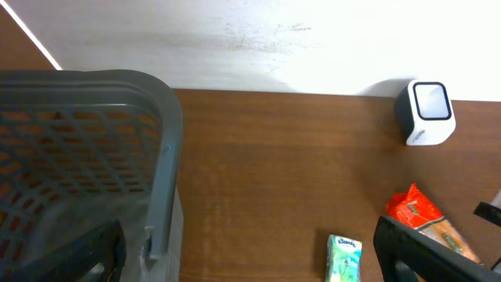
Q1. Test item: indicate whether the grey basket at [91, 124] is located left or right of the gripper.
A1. For alignment with the grey basket, the direction of travel is left.

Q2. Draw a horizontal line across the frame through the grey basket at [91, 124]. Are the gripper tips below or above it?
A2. In the frame, the gripper tips are below the grey basket at [91, 124].

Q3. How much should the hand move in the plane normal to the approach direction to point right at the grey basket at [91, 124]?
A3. To line the gripper up with the grey basket at [91, 124] in its own frame, it should move 7.0 inches left and 1.4 inches down.

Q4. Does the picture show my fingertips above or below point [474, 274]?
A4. The fingertips appear above point [474, 274] in the picture.

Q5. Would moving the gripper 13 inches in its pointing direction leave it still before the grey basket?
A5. No.

